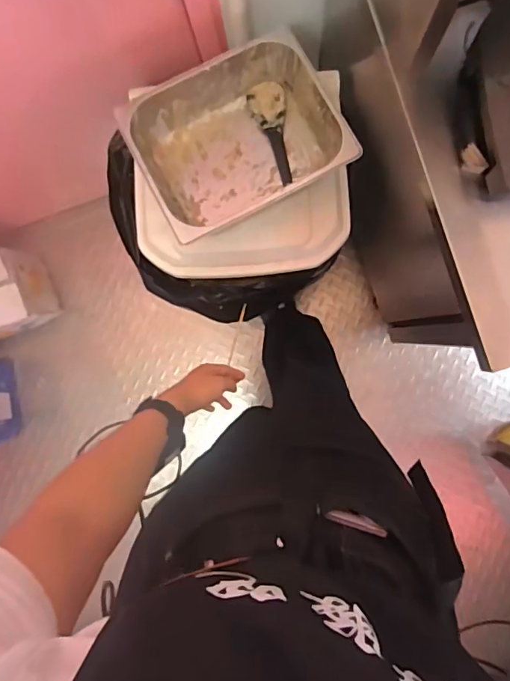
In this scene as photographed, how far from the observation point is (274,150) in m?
0.81

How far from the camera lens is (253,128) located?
820 millimetres

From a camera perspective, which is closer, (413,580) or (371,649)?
(371,649)

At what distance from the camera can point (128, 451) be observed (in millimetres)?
479

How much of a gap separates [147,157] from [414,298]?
60.7 cm

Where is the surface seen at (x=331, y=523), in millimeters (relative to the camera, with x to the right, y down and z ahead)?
(77, 178, 469)

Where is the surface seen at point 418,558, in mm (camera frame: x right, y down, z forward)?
(169, 222, 486)

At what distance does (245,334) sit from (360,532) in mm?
970

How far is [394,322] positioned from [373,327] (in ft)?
0.64

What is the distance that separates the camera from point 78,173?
158.8 cm

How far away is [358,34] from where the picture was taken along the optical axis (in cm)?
77.6

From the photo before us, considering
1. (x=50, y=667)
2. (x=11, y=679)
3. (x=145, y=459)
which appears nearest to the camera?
(x=11, y=679)

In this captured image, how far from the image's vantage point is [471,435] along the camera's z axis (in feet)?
4.40

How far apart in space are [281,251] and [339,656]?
0.66m

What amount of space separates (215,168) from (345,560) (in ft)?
2.19

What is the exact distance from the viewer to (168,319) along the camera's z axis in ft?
4.62

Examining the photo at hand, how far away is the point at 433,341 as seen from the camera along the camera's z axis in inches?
41.89

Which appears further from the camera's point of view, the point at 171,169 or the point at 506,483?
the point at 506,483

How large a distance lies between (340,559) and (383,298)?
82.0 cm

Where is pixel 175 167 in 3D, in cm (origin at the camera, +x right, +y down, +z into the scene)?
(-14.2, -31.5, 82.9)

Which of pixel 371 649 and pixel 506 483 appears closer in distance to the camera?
pixel 371 649

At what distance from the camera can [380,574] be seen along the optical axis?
42.3 centimetres

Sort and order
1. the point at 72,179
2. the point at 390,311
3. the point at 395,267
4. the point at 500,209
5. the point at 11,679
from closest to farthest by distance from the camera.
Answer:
the point at 11,679
the point at 500,209
the point at 395,267
the point at 390,311
the point at 72,179
